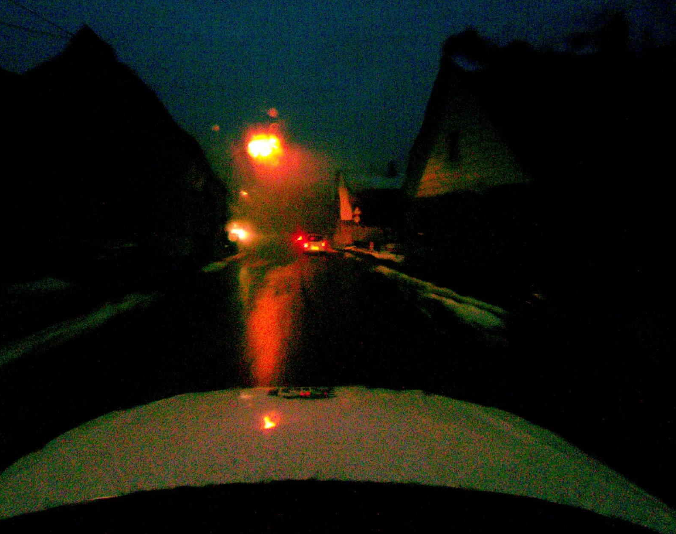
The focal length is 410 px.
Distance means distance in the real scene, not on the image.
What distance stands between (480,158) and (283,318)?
26.0 ft

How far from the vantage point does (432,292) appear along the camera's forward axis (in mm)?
10236

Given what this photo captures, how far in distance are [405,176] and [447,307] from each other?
8703mm

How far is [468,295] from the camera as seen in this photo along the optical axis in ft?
31.8

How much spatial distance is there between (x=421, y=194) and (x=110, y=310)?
37.3ft

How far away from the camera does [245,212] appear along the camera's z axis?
1672 inches

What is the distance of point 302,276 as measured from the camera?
14143 millimetres

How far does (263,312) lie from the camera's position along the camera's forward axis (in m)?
7.74

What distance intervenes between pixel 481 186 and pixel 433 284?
3.07 metres

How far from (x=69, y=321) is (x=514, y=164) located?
10279 millimetres

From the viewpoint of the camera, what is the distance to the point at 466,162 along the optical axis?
12.7m

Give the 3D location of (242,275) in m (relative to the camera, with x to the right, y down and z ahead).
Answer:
(-10.00, 0.96, 42.87)

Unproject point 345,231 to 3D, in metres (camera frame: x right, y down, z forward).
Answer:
(0.61, -3.04, 36.35)

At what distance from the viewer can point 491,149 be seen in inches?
453

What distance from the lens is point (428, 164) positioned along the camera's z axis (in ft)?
48.9

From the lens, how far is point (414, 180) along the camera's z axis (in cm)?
1602

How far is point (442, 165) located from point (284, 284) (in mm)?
6558

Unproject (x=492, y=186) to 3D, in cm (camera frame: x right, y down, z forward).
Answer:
(418, -217, 1162)
